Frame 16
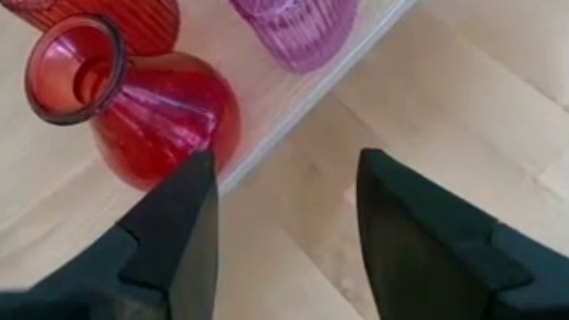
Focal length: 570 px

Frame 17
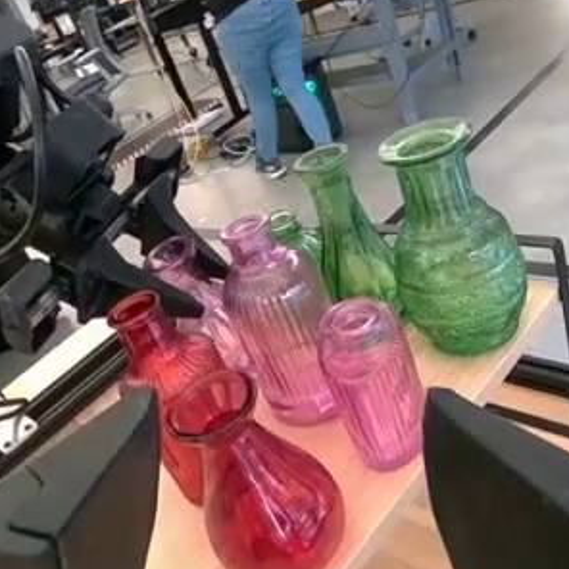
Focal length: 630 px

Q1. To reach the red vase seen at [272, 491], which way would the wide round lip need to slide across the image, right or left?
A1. left

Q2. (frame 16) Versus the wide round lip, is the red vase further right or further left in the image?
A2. right

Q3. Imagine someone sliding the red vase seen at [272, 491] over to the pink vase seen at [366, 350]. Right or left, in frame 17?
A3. right

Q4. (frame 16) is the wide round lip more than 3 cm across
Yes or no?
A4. yes

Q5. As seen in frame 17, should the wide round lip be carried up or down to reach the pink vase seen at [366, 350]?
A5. down

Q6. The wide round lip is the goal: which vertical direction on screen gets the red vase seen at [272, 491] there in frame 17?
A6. up

